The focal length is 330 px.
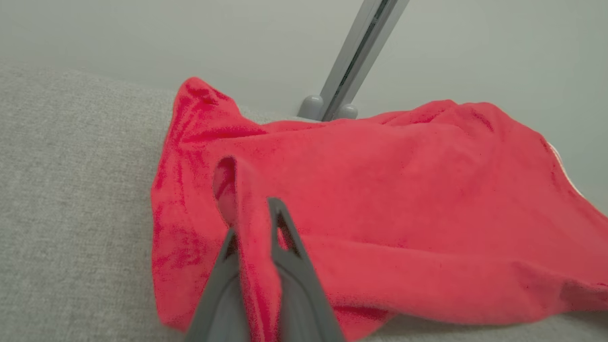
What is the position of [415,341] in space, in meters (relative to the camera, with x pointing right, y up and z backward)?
(0.052, -0.080, -0.156)

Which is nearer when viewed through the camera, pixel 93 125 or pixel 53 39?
pixel 93 125

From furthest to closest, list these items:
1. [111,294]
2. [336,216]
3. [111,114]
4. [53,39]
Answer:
1. [53,39]
2. [111,114]
3. [336,216]
4. [111,294]

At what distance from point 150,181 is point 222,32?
0.428 m

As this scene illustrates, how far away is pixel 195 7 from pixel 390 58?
345 mm

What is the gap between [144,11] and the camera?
483 mm

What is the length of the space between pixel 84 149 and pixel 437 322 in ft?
0.688

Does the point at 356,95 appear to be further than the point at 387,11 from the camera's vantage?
Yes

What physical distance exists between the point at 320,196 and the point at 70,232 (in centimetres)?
12.2

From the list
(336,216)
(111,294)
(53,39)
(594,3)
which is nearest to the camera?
(111,294)

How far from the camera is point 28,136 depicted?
163 millimetres

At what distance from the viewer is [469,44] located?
24.31 inches

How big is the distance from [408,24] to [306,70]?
0.605ft

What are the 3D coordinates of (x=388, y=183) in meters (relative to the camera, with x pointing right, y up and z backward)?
(0.052, -0.008, -0.209)

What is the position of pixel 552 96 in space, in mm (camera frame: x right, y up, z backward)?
(510, 153, -722)

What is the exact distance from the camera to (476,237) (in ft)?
0.727

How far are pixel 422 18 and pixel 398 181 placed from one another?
46.4cm

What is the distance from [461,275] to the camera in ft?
0.569

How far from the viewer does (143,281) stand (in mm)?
128

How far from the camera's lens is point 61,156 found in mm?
161

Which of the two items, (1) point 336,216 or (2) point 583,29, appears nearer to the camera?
(1) point 336,216

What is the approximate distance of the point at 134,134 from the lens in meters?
0.197

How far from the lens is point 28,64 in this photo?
0.219m
